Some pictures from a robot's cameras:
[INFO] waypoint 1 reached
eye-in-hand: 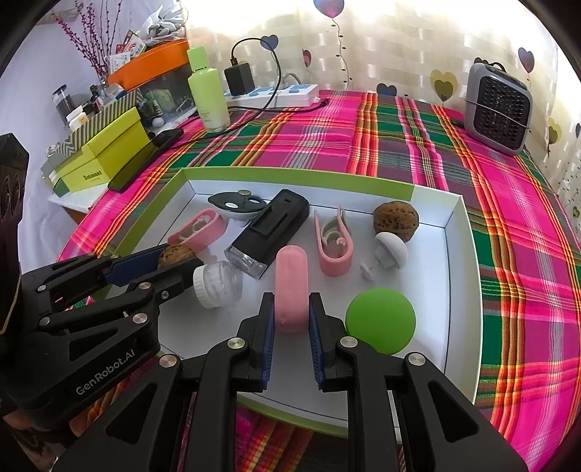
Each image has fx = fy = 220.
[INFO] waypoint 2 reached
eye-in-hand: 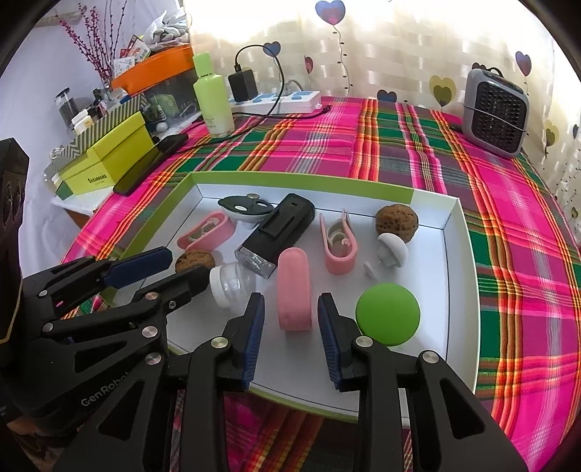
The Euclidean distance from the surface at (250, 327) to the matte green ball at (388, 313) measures 6 cm.
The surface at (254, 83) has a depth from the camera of 37 cm.
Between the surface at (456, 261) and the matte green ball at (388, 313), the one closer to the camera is the matte green ball at (388, 313).
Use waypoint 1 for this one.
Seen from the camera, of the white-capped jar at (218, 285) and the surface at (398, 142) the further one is the surface at (398, 142).
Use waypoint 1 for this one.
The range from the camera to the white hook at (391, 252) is 12 cm.
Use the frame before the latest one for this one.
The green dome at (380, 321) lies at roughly 9 cm from the camera.
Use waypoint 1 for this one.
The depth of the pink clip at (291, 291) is 11 cm.
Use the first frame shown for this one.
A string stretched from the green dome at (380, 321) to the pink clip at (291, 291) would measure 5 cm.
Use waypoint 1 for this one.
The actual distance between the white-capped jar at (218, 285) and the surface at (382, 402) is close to 10 cm.
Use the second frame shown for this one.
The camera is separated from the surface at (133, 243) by 15 cm.
